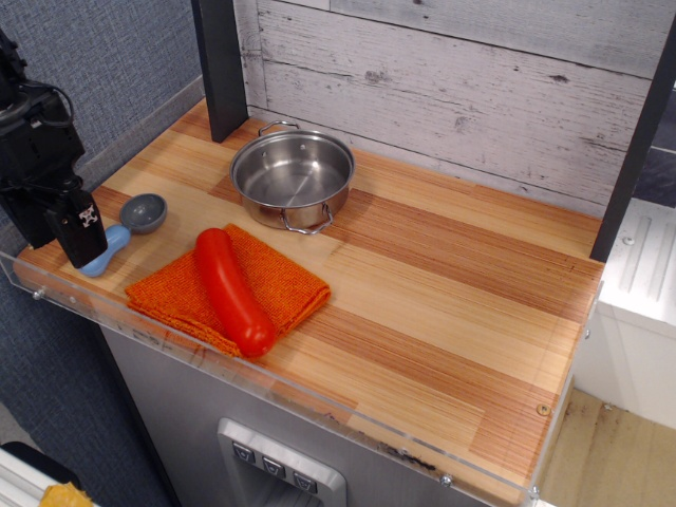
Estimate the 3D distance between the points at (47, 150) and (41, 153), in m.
0.004
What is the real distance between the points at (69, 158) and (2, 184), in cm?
5.9
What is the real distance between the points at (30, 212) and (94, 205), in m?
0.070
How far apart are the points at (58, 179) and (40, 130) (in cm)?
3.3
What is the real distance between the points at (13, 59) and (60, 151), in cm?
6.3
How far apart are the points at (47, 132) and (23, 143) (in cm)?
1.6
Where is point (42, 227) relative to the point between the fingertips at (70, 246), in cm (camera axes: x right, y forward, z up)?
-2.3, 0.8, 1.4
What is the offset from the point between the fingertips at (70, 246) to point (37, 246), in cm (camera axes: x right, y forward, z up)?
-2.7, 0.8, 0.0
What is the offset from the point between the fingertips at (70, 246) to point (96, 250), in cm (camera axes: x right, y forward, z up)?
2.6, -1.8, -0.3
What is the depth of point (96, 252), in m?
0.440
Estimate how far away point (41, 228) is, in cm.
46.5
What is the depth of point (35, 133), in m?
0.402
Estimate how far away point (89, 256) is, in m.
0.436
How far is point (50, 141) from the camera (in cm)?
41.1
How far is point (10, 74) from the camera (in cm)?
38.6
